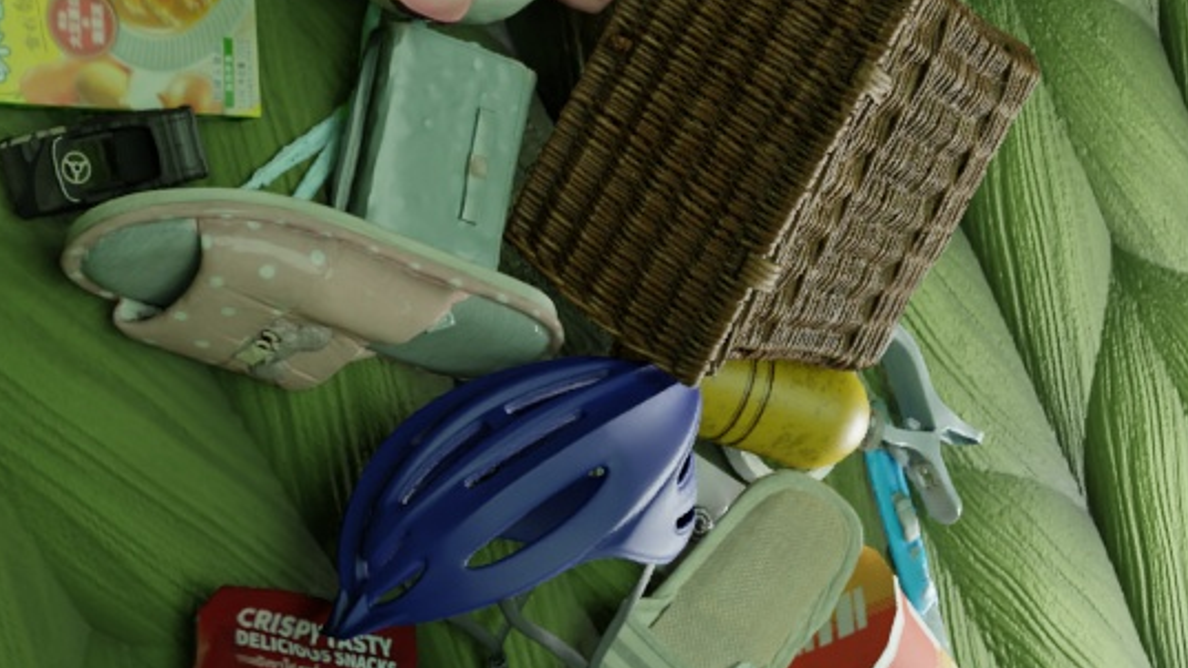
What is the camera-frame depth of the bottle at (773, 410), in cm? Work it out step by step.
Opposite edges: (699, 399), (870, 428)
Actual size across the line of sight ≈ 10.0 cm
Size in the image = √((870 - 699)² + (428 - 399)²) = 173 px
Focal length ≈ 2030 px
Distance = focal length × actual size / size in the image = 2030 × 10.0 / 173 = 117.3 cm
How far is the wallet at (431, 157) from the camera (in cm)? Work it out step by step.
Opposite edges: (459, 36), (411, 239)
Actual size across the line of sight ≈ 10.9 cm
Size in the image = √((459 - 411)² + (239 - 36)²) = 209 px
Distance = focal length × actual size / size in the image = 2030 × 10.9 / 209 = 105.9 cm
